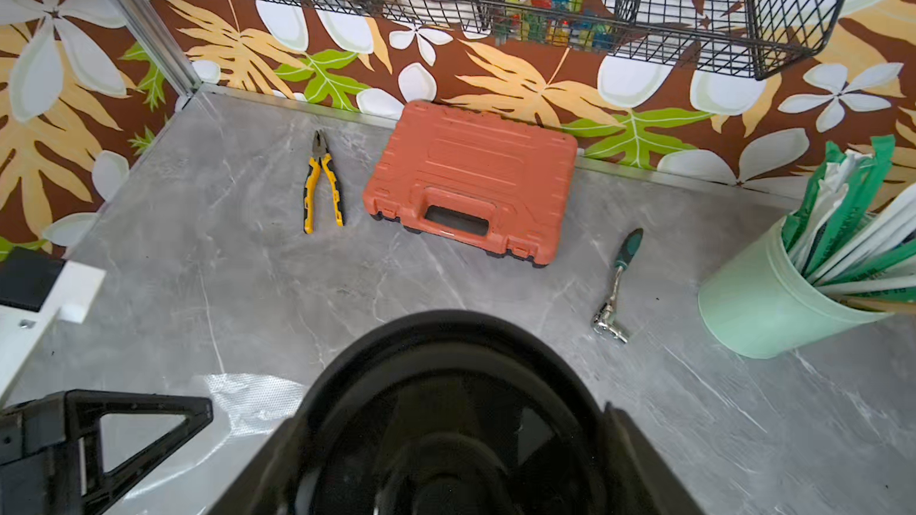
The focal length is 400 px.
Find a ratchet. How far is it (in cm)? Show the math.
Pixel: (617, 285)
Endpoints: (609, 333), (623, 240)
Size in pixels = √((623 - 609)² + (333 - 240)²) = 94 px
Actual size ≈ 12.2 cm
Distance from the camera = focal length × actual size / size in pixels = 400 × 12.2 / 94 = 51.9 cm
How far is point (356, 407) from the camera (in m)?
0.09
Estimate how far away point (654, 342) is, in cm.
47.9
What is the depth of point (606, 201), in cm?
57.6
